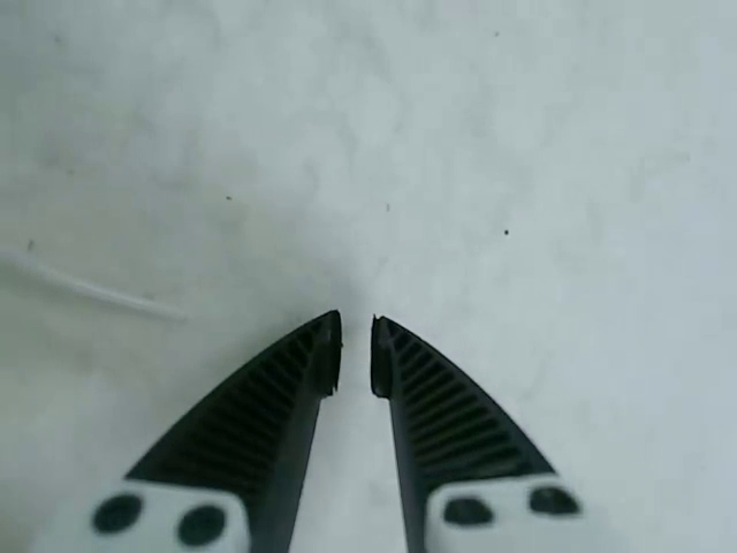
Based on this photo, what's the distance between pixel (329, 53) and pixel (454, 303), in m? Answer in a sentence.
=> It comes to 0.072 meters.
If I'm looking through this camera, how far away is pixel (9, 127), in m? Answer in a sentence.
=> That's 0.117 meters.
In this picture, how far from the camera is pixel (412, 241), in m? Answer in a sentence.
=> Pixel (412, 241) sits about 0.138 meters away.
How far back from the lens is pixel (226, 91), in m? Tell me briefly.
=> Looks like 0.125 meters.
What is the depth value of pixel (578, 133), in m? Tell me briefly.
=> Estimated at 0.141 meters.
